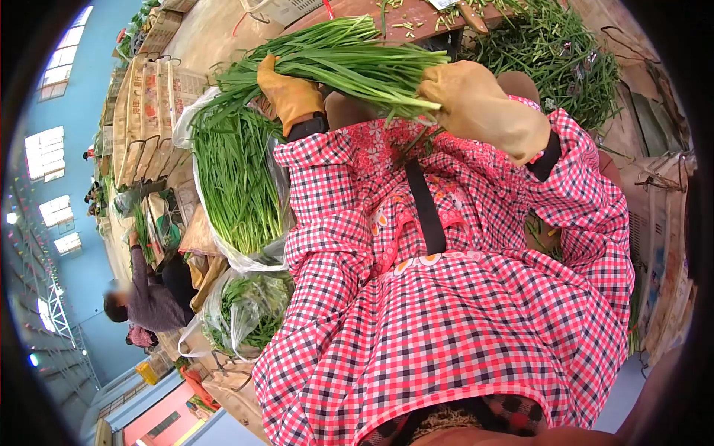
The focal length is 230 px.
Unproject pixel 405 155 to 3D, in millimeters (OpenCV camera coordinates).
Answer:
(113, -165, 489)

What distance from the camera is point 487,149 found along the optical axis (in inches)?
12.85

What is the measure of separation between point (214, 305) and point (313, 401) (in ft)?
2.677

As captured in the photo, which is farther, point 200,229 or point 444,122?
point 200,229

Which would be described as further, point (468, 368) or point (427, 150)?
point (427, 150)

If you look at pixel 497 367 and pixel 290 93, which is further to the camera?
pixel 290 93

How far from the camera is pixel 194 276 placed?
102.3 cm

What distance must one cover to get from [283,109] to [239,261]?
20.11 inches

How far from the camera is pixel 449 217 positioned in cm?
31.2

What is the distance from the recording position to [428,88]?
196mm

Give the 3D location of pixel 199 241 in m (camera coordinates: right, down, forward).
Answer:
(-0.781, 0.064, 0.946)

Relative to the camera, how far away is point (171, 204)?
1075mm

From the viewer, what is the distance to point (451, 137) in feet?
1.330

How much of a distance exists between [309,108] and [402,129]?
0.892 feet

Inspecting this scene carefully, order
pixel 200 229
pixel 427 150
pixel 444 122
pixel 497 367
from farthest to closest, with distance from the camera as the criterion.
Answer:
1. pixel 200 229
2. pixel 427 150
3. pixel 444 122
4. pixel 497 367

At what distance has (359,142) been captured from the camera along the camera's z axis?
393 millimetres

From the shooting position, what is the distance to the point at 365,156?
403 millimetres

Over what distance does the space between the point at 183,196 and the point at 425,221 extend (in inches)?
57.12

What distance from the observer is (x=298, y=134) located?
0.277 metres

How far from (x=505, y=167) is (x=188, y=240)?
1.427m

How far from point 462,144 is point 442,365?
1.214 ft

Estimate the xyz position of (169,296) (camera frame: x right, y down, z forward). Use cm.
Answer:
(-125.1, 45.3, 110.1)

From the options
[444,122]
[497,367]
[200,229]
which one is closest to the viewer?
[497,367]
